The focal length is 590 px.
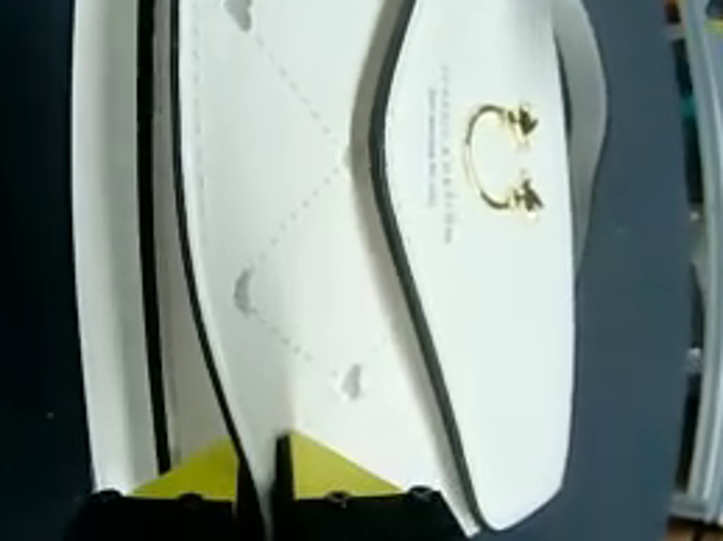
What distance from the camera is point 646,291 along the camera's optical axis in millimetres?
347

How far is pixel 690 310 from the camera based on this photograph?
431 mm

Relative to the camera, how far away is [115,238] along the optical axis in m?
0.122

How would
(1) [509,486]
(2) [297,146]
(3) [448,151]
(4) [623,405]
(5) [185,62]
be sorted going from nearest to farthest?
(5) [185,62] → (2) [297,146] → (3) [448,151] → (1) [509,486] → (4) [623,405]

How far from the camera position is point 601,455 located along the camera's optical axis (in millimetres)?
309

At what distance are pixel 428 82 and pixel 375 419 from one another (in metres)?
0.074

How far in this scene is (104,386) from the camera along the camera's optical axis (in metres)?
0.122

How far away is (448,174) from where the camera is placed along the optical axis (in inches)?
5.10

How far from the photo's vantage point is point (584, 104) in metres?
0.257

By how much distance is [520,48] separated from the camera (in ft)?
0.498

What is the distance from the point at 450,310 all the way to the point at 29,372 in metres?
0.093

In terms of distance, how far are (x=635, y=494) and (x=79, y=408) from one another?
1.241 ft

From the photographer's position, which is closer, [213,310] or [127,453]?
[213,310]

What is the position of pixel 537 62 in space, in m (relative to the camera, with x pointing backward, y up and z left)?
(-0.158, 0.058, -0.053)

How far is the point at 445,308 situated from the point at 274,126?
56mm

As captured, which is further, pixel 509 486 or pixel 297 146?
pixel 509 486

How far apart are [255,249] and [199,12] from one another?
0.041m

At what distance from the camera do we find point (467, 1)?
13.5 centimetres

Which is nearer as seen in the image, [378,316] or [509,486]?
[378,316]

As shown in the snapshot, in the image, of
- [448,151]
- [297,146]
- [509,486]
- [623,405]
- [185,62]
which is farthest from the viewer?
[623,405]

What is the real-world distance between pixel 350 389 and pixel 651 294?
0.303 meters

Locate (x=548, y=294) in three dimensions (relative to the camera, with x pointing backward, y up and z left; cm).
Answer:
(-16.0, -0.7, -5.3)

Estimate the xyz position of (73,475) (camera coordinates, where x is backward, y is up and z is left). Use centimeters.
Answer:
(-11.7, -4.8, 6.3)
